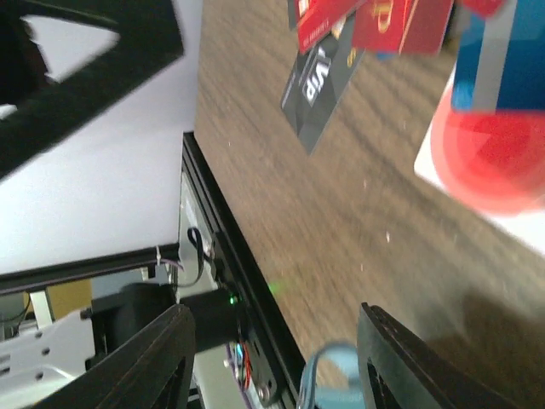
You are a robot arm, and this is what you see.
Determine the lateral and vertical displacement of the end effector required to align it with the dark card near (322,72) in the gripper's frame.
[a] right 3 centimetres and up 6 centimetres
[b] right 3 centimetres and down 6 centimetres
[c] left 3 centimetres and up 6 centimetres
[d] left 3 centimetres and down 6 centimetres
[a] right 3 centimetres and up 6 centimetres
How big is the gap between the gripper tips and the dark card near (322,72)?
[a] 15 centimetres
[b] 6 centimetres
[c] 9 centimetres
[a] 15 centimetres
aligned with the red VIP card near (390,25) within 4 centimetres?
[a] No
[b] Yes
[a] No
